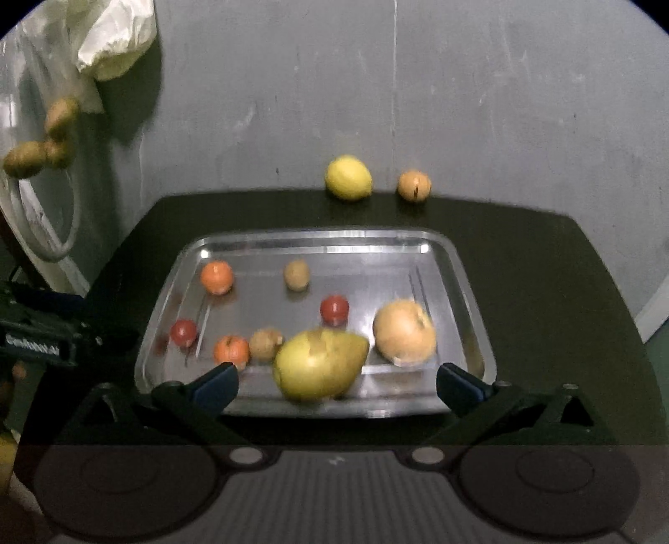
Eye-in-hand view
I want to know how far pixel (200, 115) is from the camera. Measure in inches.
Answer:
13.2 inches
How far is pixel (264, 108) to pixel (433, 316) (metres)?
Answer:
0.316 metres
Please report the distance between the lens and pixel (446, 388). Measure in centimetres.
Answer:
11.3 centimetres
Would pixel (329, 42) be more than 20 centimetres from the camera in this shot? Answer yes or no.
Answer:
yes
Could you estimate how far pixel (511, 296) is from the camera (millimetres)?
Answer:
283 millimetres
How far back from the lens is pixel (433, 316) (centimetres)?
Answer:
26.7 centimetres
